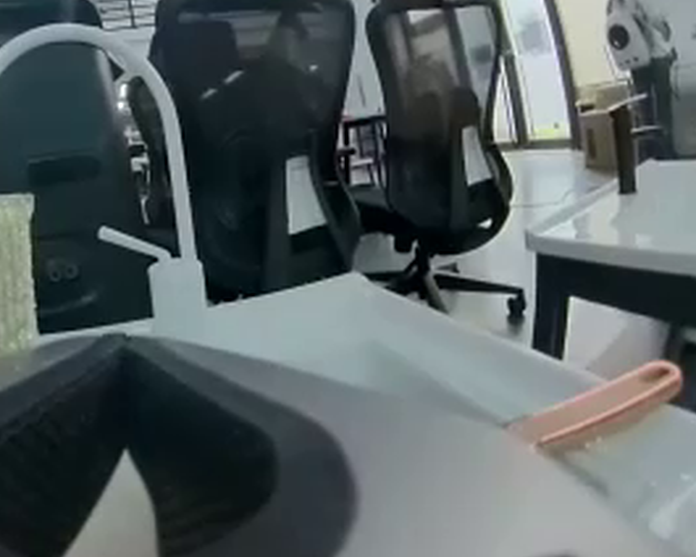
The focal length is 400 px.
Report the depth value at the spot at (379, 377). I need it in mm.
456 mm

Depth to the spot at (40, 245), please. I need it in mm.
467 mm

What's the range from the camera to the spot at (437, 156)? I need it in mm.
1173 mm

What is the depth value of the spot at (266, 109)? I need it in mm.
765 mm

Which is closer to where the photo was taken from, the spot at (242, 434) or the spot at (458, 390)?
the spot at (242, 434)

